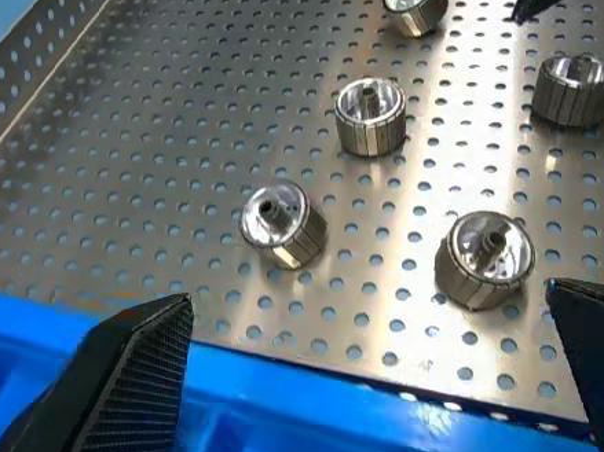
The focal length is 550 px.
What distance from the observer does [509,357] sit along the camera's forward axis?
0.225 metres

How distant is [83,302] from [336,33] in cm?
24.7

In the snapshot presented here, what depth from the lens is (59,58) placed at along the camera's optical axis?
16.98 inches

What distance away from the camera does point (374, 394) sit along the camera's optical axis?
0.492ft

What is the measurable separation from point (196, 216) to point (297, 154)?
69 mm

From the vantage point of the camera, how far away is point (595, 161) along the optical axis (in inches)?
11.07

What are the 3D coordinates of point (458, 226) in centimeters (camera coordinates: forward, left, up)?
(24.2, -7.1, 0.0)

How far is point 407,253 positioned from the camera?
265mm

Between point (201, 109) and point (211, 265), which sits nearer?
point (211, 265)

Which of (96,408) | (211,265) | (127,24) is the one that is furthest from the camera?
(127,24)

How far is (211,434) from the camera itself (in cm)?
17.1

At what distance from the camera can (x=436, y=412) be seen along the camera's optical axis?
144 millimetres

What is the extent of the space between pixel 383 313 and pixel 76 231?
0.624 ft

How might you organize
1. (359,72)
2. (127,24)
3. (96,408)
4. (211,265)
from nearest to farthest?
1. (96,408)
2. (211,265)
3. (359,72)
4. (127,24)

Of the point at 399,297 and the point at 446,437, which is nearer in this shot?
the point at 446,437

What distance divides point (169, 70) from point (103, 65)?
0.060 m

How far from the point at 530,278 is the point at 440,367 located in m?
0.062

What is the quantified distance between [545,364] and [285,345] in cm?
11.1

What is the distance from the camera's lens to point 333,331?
9.74 inches

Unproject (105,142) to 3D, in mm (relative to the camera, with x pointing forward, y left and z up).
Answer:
(366, 131, 56)

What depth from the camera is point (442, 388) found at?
221 millimetres

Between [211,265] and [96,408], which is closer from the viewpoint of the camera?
[96,408]

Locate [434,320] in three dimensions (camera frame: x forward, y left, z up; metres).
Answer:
(0.242, -0.059, -0.043)
